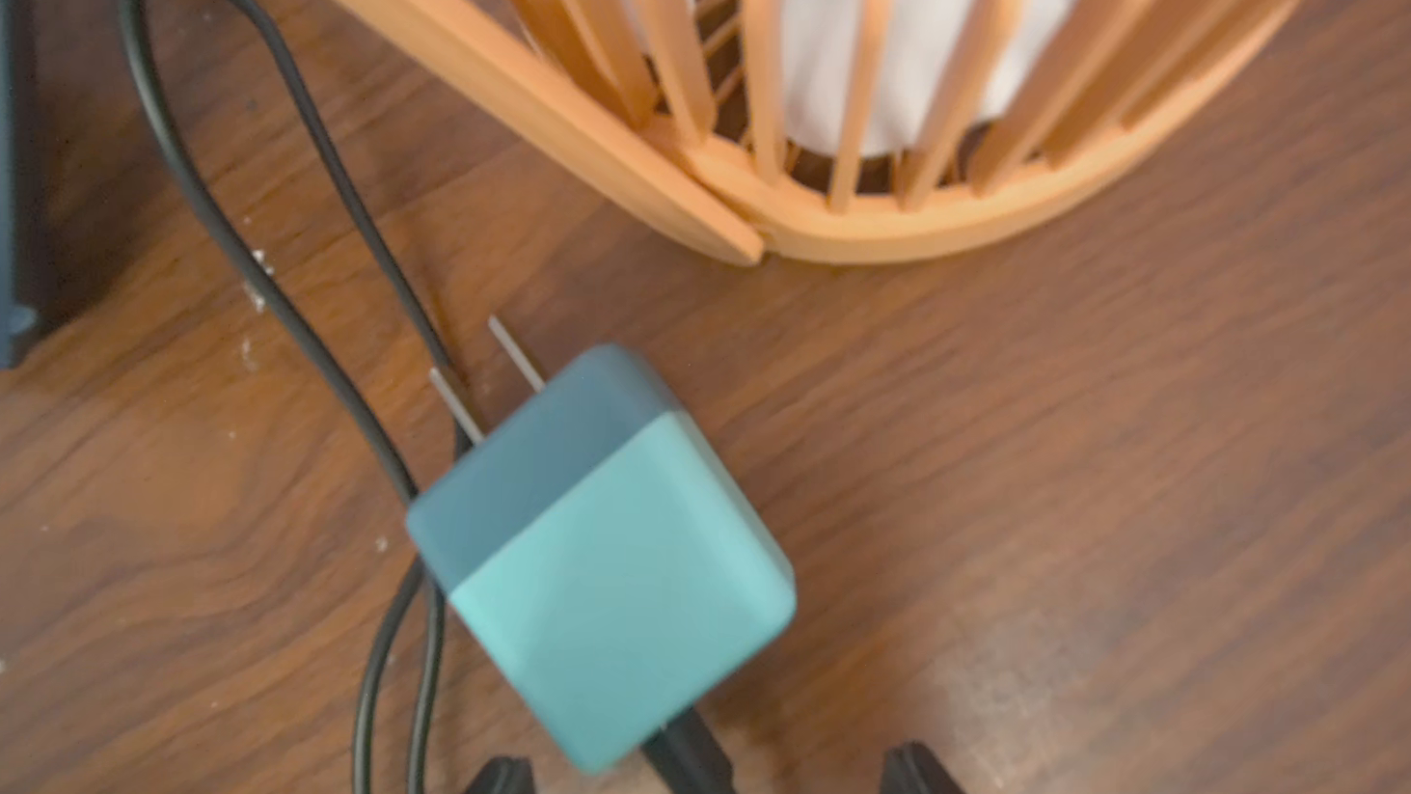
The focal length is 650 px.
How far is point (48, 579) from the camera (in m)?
0.137
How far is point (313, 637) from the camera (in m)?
0.127
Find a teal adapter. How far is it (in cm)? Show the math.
Position in the image: (609, 564)
Edge pixels: (501, 424), (709, 689)
Size in pixels = sqrt((709 - 501)^2 + (689 - 424)^2) = 337 px
Actual size ≈ 4.2 cm
Depth = focal length * actual size / size in pixels = 650 * 4.2 / 337 = 8.1 cm
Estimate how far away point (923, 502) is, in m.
0.110
